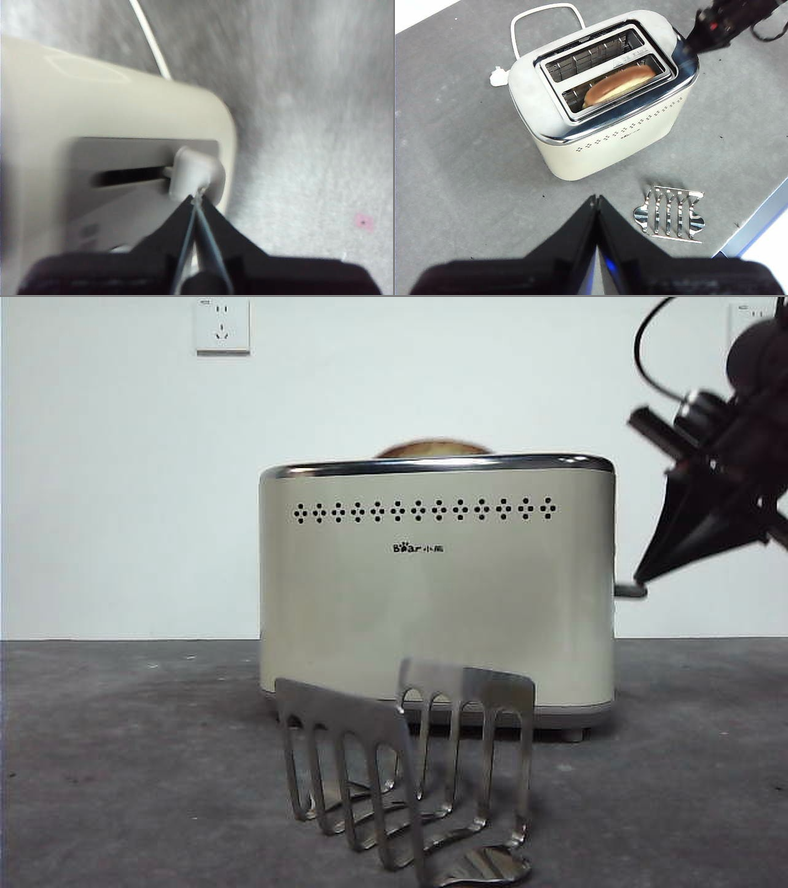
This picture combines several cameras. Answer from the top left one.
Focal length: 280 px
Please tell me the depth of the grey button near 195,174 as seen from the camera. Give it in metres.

That's 0.142 m.

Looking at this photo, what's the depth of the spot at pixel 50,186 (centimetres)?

Roughly 9.7 cm.

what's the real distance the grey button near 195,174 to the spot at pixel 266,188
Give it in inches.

Roughly 3.6 in in a straight line.

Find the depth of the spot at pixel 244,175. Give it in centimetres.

Roughly 22.3 cm from the viewpoint.

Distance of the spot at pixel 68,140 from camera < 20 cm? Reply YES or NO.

YES.

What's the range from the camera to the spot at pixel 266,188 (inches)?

Maybe 8.4 in.

